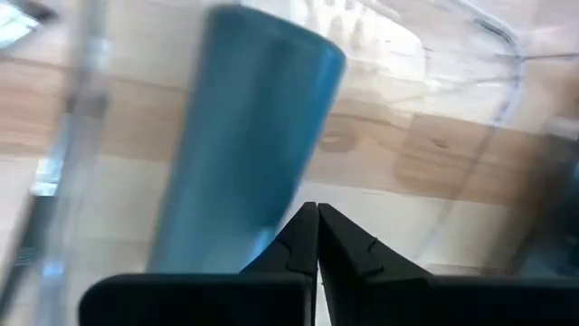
The range from the camera to the surface at [254, 264] is 6.2 cm.
The camera sees the surface at [156, 248] at a depth of 15.0 cm.
Relative to the camera, the surface at [128, 136] sits at a depth of 13.1 cm.
Depth comparison of the surface at [298, 223] and the surface at [546, 189]: the farther is the surface at [546, 189].
